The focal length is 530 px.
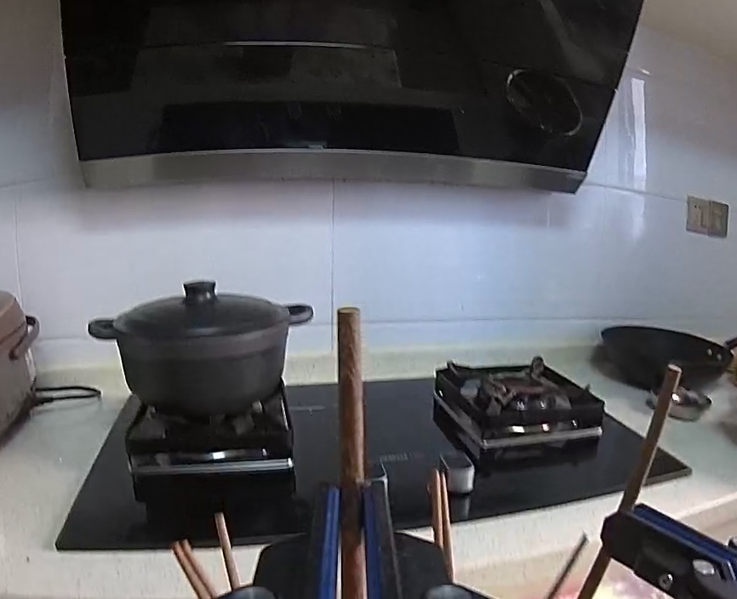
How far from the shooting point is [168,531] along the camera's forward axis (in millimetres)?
474

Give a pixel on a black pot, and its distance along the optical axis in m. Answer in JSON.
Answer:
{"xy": [202, 347], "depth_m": 0.567}

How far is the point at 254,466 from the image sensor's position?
1.987 feet

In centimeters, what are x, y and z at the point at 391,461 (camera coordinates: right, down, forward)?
(2.9, 20.3, 64.0)

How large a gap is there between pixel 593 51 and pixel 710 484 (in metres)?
0.698

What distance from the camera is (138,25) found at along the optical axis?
2.033 feet

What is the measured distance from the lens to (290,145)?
80.6 cm

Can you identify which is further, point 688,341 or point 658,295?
point 658,295

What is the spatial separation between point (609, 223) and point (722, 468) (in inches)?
25.20

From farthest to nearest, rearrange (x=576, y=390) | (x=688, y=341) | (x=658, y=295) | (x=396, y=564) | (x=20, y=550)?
(x=658, y=295) > (x=688, y=341) > (x=576, y=390) > (x=20, y=550) > (x=396, y=564)

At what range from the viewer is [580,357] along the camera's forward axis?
111.1 centimetres

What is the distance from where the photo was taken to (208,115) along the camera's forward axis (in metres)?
0.741

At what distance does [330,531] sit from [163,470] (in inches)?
22.28

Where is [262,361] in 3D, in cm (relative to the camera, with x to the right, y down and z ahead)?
(-12.8, 7.3, 62.4)

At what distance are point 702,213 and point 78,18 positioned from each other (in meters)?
1.397

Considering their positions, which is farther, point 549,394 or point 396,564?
point 549,394

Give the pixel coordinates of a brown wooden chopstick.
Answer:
(352,407)

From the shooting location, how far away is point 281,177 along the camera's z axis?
2.767ft

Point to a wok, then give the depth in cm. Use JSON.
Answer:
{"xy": [665, 351], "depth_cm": 95.2}

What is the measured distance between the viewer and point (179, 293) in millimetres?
919
